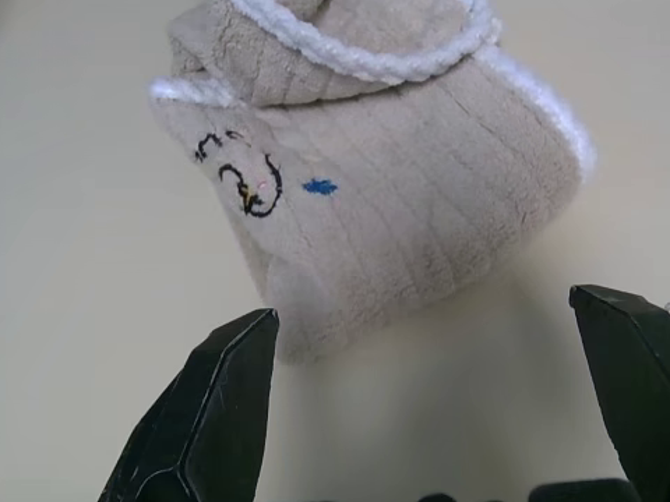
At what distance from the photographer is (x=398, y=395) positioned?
0.537 feet

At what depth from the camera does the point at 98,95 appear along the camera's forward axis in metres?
0.250

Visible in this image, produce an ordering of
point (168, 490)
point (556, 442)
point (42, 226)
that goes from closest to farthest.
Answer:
point (168, 490) → point (556, 442) → point (42, 226)

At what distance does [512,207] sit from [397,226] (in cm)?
3.8

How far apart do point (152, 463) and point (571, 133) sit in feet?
0.518

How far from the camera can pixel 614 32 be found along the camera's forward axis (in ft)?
0.790

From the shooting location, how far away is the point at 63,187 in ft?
0.725

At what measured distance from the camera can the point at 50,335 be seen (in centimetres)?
18.5

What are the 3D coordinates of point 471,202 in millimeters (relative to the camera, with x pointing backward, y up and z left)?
(-171, 15, -43)

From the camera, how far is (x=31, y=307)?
0.192 meters

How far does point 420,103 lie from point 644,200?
8.8 cm

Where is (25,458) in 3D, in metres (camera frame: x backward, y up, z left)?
(-0.163, -0.062, 0.092)

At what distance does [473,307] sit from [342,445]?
0.199 ft

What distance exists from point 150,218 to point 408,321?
0.104m

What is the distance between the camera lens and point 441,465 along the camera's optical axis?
0.498 feet

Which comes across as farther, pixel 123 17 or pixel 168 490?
pixel 123 17

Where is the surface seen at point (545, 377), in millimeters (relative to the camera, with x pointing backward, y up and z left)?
(-163, -38, -64)

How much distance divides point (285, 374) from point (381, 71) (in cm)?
10.4

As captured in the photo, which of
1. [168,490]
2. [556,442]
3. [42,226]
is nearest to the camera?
[168,490]

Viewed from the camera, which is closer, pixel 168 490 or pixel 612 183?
pixel 168 490

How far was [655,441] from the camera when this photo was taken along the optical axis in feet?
0.278

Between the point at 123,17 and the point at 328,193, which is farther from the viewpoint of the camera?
the point at 123,17

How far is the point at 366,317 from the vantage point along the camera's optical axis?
6.45 inches
